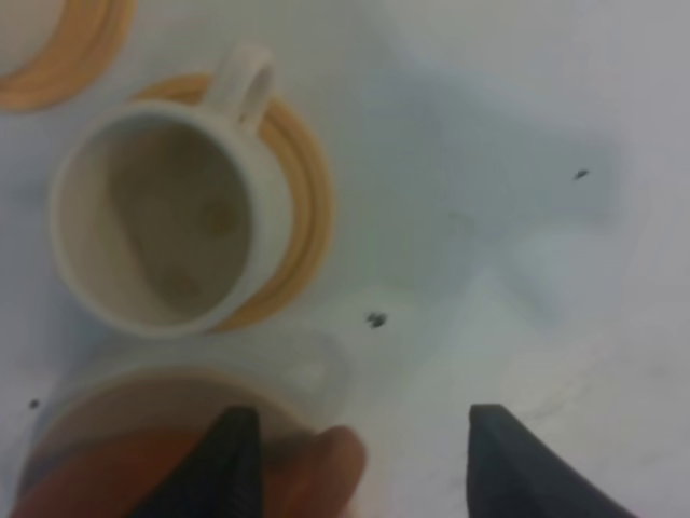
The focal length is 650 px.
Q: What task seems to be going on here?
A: Serving or pouring tea
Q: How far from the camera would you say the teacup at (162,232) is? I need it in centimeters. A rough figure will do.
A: 20 cm
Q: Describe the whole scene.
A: A white cup with a handle sits on a round wooden coaster on a pale surface, with part of another white item on a similar coaster at the top left. At the bottom left is a rounded reddish-brown object with a pale rim around it, and two dark gripper fingers reach in from the bottom edge. The pale surface has a few dark specks on it and is mostly empty on the right.
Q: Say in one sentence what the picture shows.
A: The picture shows a slightly blurry close view of a white cup on a wooden coaster, with a reddish-brown object and dark gripper fingers near the bottom edge.
